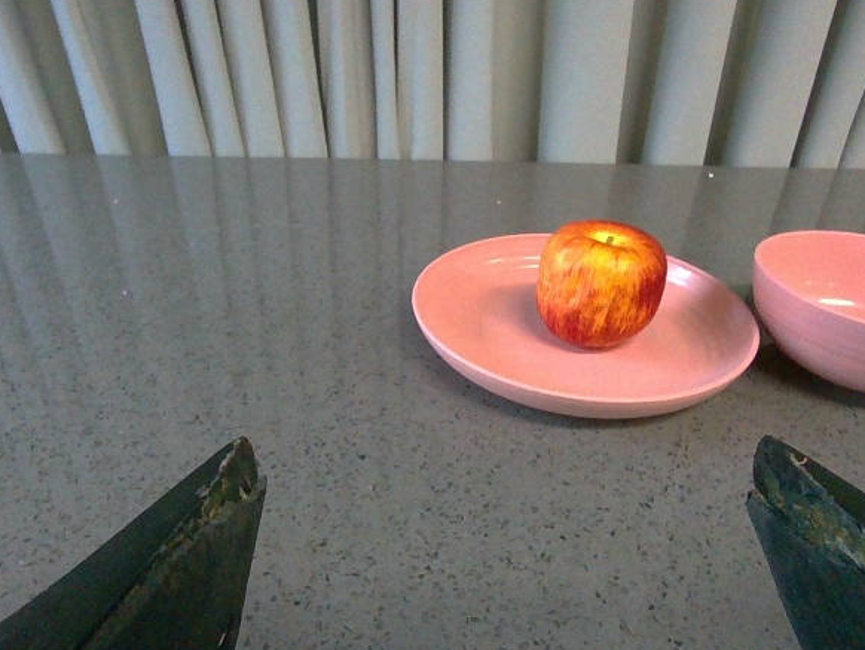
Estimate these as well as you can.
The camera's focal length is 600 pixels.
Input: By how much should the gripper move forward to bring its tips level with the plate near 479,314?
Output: around 0.244 m
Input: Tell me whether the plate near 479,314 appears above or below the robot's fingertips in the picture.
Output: above
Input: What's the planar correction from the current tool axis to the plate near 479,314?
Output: right by 0.015 m, down by 0.112 m
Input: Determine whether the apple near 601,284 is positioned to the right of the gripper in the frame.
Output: yep
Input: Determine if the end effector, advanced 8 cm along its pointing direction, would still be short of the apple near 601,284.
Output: yep
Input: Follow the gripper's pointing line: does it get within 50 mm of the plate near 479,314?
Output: nope
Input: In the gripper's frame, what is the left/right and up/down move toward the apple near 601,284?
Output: right by 0.072 m, down by 0.065 m
